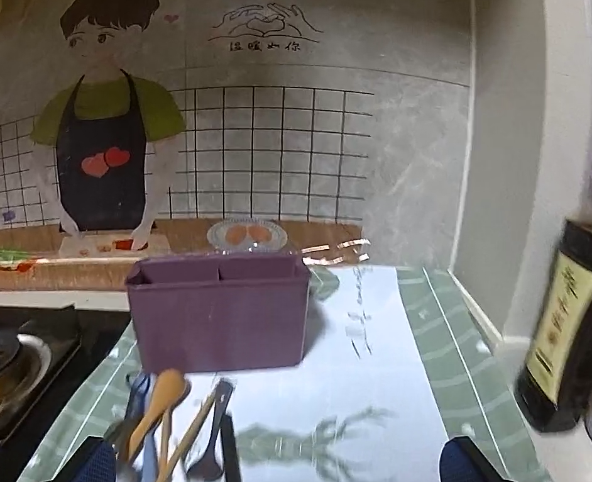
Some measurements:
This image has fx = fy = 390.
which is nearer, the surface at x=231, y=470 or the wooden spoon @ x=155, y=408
The surface at x=231, y=470
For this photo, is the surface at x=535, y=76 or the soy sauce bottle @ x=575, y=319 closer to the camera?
The soy sauce bottle @ x=575, y=319
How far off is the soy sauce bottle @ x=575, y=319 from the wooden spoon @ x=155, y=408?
39.9 cm
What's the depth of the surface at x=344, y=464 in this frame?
27.8 cm
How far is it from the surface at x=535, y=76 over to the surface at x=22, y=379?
65.2 cm
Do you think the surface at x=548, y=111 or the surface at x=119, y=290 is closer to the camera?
The surface at x=548, y=111
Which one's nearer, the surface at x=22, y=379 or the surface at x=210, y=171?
The surface at x=22, y=379
